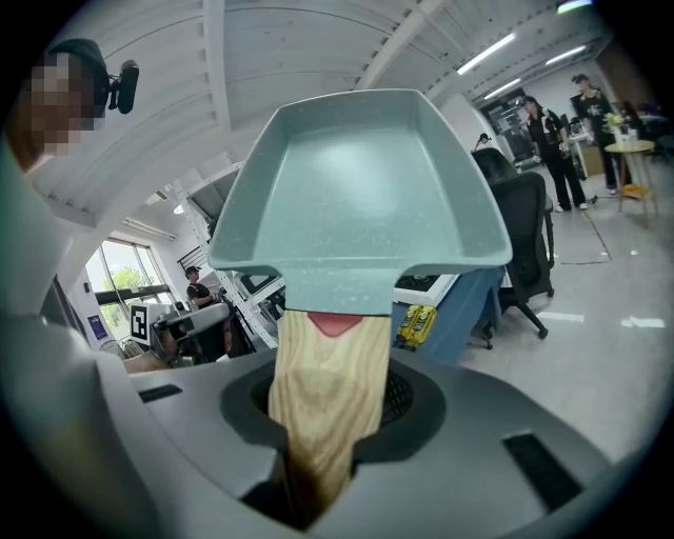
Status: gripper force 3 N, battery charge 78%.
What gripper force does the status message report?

The reported gripper force is 3 N.

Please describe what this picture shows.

A fisheye view shows a pale green, tray-shaped pan with a wooden handle held close to the camera, in a bright indoor workspace with several people and office chairs in the background.

What distance is the surface at (323,118) from the camera at? No need to be exact. Don't use digits.

Fourteen centimetres

The surface at (207,324) vs the pan near (357,190): how much deeper into the scene is the first? No need to be exact. Don't use digits.

Six centimetres

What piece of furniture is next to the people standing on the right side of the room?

A small round table with wooden legs is next to them.

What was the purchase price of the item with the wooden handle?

The photo cannot show that.

How far is the surface at (388,172) from where the picture was taken? No need to be exact. Don't use digits.

Thirteen centimetres

From this vantage point, how far off is the surface at (244,139)? No need to be exact. Don't use digits.

One hundred thirty-five centimetres

